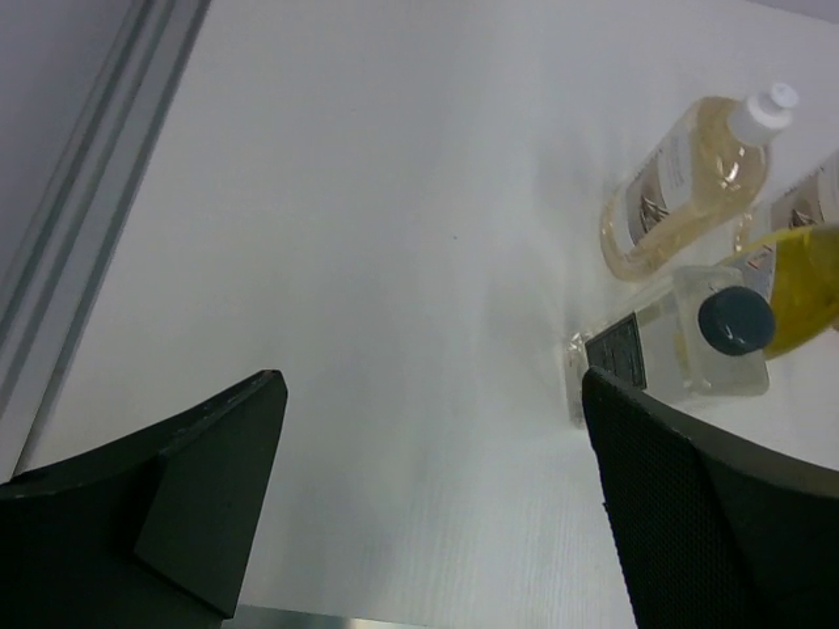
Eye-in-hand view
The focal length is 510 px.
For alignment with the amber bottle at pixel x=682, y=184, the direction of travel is right.
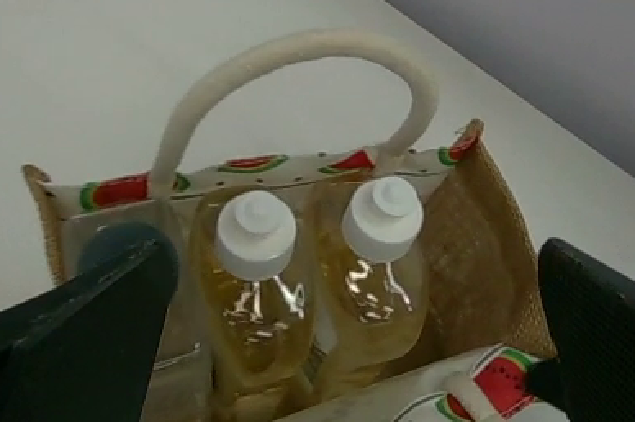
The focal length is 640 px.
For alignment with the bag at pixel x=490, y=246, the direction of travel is right.
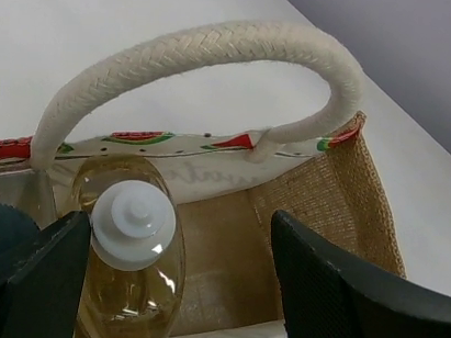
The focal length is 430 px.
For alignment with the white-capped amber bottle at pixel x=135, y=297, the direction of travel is left.
